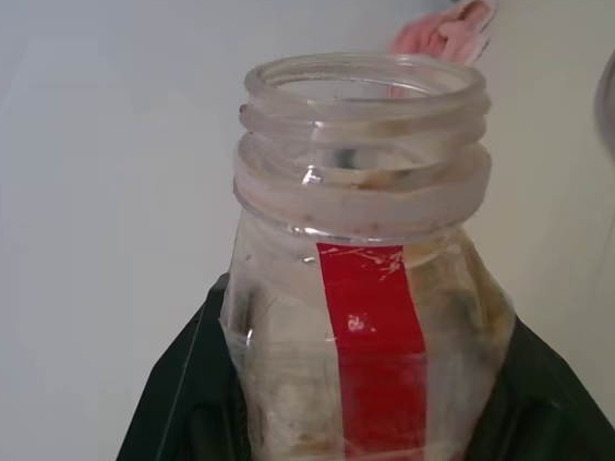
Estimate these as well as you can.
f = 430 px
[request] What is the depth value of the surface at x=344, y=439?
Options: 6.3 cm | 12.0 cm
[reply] 6.3 cm
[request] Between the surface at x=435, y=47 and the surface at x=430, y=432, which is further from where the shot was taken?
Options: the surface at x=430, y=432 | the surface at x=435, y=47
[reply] the surface at x=435, y=47
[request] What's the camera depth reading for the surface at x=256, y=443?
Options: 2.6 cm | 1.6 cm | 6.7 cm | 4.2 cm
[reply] 6.7 cm
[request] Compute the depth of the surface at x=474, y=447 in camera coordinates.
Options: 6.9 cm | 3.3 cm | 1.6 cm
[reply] 6.9 cm
